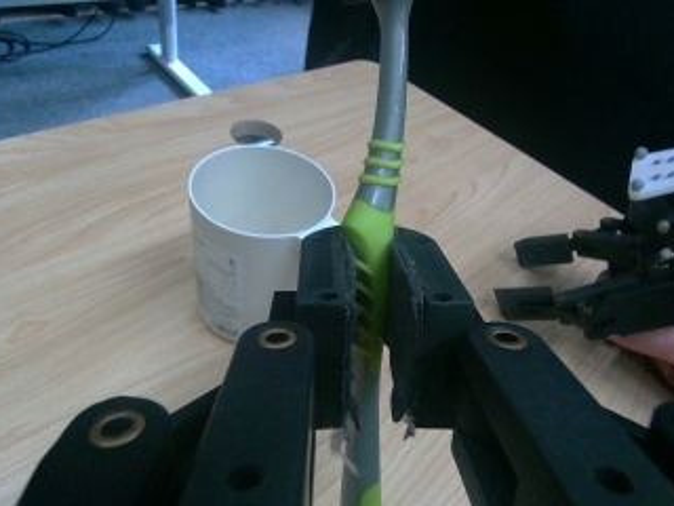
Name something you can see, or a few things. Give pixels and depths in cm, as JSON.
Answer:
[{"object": "white mug", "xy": [255, 247], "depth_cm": 21.3}, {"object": "toothbrush", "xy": [375, 226], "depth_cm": 10.0}]

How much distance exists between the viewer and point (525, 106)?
1265mm

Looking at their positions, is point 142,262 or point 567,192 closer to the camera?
point 142,262

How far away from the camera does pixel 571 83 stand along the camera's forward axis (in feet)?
3.83

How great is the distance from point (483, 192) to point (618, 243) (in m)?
0.14

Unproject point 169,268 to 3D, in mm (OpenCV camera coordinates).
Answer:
(-114, 11, 306)

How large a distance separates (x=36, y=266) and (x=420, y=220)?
288mm

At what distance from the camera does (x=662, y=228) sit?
9.91 inches

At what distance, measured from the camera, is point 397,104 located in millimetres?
99

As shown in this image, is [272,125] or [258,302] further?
[272,125]

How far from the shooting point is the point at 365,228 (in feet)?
0.33

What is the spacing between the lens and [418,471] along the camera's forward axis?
0.812ft

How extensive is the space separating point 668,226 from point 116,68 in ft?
6.11

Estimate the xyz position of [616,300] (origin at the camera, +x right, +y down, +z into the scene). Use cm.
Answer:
(16.4, 2.8, 27.4)

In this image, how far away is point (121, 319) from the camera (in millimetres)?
272

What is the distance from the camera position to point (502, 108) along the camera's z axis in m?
1.31

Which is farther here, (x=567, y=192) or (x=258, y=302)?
(x=567, y=192)

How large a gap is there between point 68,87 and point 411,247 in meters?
1.79
